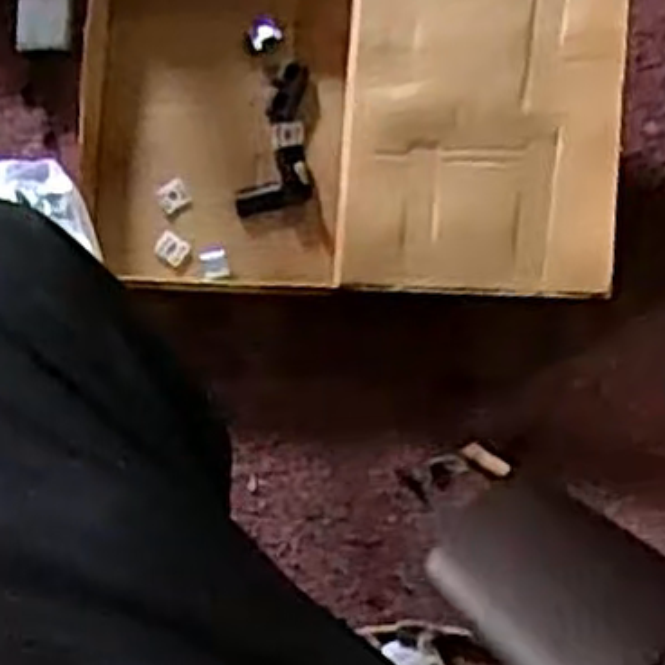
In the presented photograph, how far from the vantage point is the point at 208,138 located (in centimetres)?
91.9

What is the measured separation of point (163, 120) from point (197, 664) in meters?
0.62

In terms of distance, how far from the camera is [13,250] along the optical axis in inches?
17.97

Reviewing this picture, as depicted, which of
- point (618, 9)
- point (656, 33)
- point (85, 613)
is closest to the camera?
point (85, 613)

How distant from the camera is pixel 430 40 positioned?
88.3 centimetres

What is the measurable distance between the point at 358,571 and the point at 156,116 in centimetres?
36.0

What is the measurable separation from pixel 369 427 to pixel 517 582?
72.5cm

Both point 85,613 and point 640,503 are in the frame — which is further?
point 640,503

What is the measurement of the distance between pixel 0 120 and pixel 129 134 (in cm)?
10.7

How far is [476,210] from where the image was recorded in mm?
863

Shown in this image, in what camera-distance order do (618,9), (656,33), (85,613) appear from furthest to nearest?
(656,33), (618,9), (85,613)

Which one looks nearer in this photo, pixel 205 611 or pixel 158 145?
pixel 205 611

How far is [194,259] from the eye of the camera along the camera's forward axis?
906mm

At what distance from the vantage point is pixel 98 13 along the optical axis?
927 millimetres

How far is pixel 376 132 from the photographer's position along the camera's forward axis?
34.59 inches

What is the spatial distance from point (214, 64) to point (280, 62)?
0.05 m

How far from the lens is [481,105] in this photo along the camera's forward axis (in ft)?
2.86

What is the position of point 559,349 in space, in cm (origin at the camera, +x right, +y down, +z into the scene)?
(14.9, 1.3, 85.9)

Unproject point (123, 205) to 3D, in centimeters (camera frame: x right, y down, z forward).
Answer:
(-15.3, -9.3, 91.6)

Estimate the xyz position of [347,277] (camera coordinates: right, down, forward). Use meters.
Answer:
(0.010, -0.037, 0.877)

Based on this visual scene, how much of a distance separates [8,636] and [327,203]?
0.59 metres

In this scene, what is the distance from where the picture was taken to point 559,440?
86.2cm

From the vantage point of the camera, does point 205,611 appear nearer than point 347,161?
Yes
